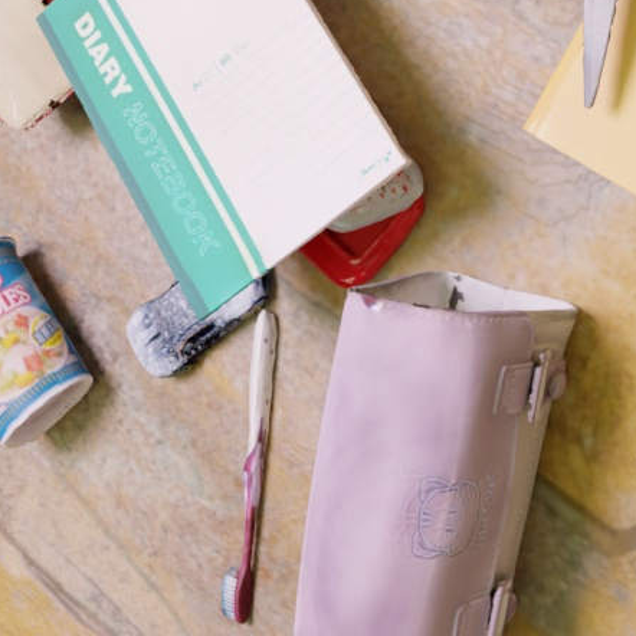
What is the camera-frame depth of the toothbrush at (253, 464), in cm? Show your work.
Edges: (267, 307), (233, 622)
Actual size across the view ≈ 19.0 cm
Size in the image = sqrt((267 - 233)^2 + (622 - 307)^2) = 317 px
Focal length ≈ 1320 px
Distance = focal length * actual size / size in the image = 1320 * 19.0 / 317 = 79.1 cm
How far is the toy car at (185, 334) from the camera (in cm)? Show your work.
Edges: (140, 364), (272, 276)
Actual size across the view ≈ 9.7 cm
Size in the image = sqrt((272 - 140)^2 + (364 - 276)^2) = 159 px
Distance = focal length * actual size / size in the image = 1320 * 9.7 / 159 = 80.5 cm
